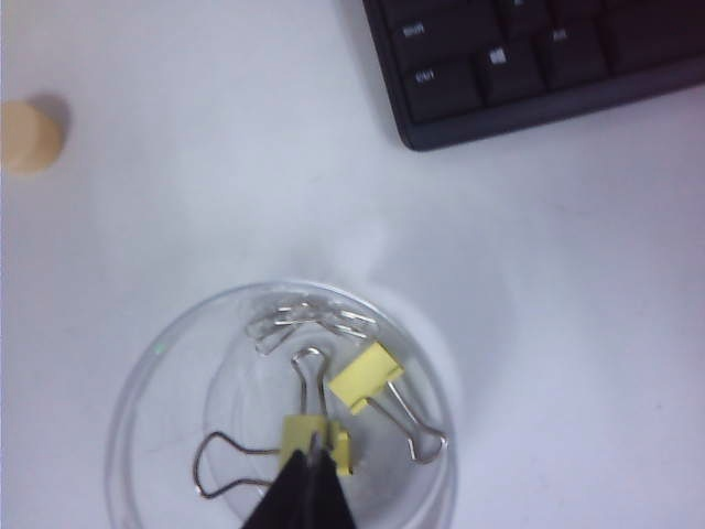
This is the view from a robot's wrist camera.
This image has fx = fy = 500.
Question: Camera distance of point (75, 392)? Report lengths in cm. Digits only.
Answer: 21.1

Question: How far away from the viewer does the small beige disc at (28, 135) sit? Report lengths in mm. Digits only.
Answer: 225

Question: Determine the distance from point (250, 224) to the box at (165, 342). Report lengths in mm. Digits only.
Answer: 61

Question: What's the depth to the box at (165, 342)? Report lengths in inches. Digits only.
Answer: 8.3

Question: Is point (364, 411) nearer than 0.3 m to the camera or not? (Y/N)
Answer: Y

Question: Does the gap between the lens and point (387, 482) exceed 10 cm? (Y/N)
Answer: Y

